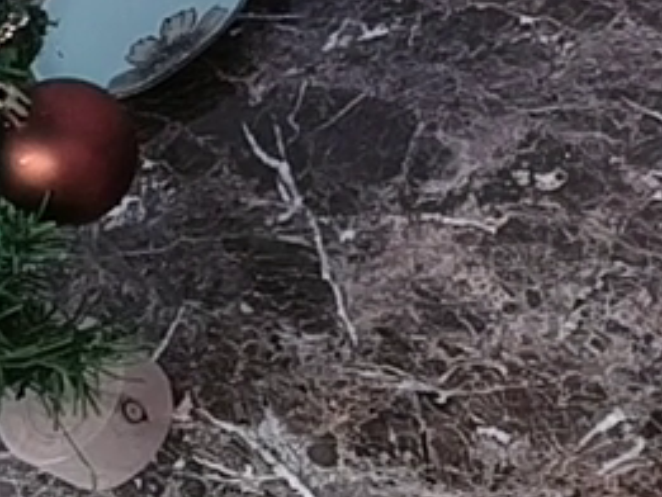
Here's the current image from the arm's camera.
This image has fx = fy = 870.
The z-distance from the camera to the spot at <620, 442> is 35.6 centimeters.
The z-distance from the camera to the spot at <584, 462> is 35.8 centimeters.
The z-distance from the camera to the spot at <173, 376> is 45.7 centimeters.
